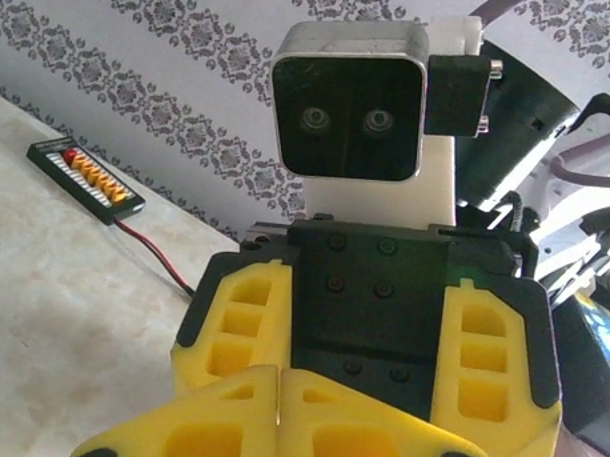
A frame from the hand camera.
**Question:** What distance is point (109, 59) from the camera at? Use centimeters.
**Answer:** 72 cm.

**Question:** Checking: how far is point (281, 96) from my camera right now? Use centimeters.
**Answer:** 15 cm.

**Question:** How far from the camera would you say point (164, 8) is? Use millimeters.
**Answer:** 685 mm.

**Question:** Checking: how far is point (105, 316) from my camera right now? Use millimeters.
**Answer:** 509 mm.

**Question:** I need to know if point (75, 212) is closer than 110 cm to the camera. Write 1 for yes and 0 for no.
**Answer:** 1

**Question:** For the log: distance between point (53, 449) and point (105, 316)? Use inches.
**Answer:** 6 in.

